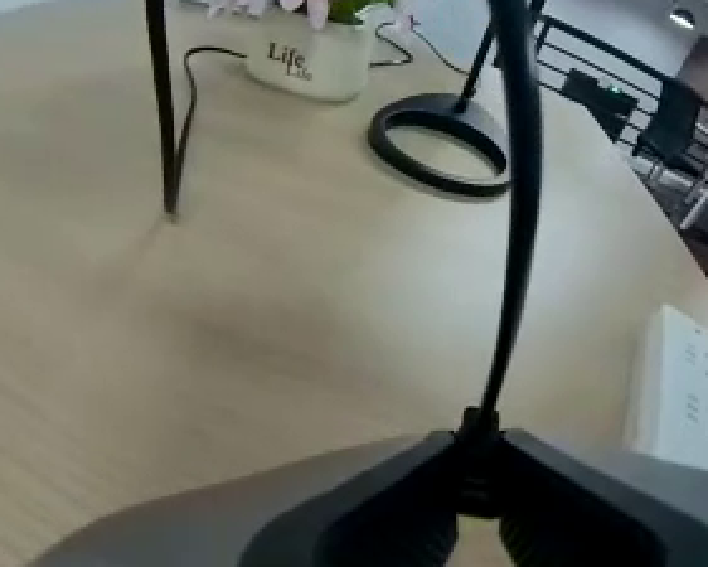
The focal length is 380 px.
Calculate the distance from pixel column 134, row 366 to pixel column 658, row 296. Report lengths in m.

0.349 m

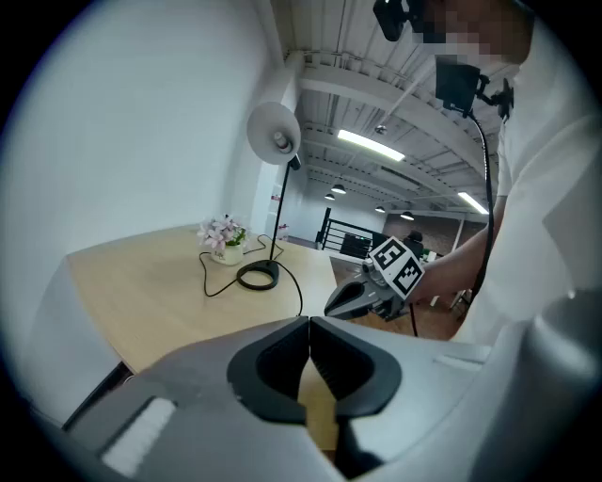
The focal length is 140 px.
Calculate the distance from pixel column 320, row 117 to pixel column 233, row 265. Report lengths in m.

3.195 m

